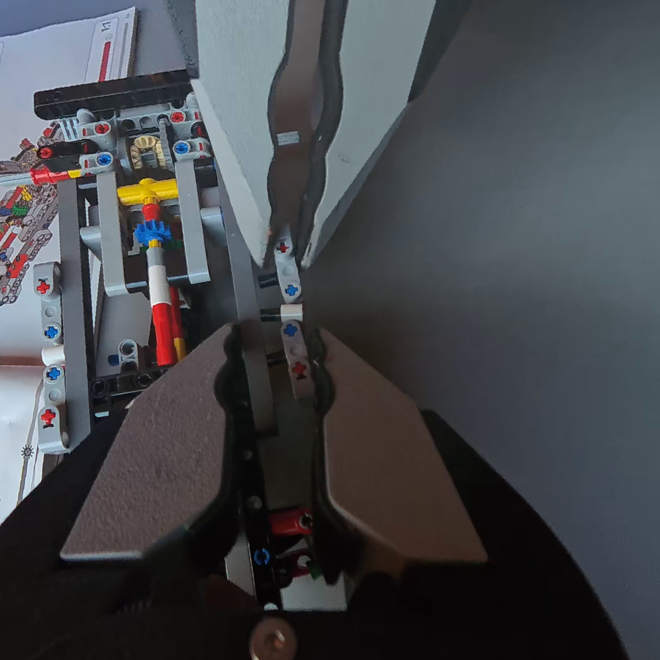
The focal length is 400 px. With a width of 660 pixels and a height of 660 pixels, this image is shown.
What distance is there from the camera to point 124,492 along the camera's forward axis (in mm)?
67

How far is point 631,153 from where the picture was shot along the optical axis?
210 millimetres

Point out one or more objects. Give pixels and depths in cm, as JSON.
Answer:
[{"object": "brick-built model", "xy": [158, 254], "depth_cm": 14.9}, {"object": "grey worktop", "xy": [546, 254], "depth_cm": 19.6}, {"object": "light grey link", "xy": [299, 366], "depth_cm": 13.8}]

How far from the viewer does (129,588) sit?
54mm

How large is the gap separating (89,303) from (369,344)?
0.119 meters

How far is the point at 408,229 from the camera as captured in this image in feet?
0.671

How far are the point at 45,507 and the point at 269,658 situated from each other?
0.153 ft

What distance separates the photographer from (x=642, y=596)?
0.487 feet

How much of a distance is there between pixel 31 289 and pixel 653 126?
1.044 ft

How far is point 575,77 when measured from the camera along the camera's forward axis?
0.226 m

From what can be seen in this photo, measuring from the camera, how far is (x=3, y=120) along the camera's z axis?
0.249m

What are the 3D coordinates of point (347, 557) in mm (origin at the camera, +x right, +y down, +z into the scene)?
(3, 41, 69)

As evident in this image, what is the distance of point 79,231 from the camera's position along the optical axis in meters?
0.150

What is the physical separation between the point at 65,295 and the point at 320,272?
11.3 centimetres

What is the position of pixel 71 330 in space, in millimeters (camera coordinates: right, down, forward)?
(-97, 0, 136)
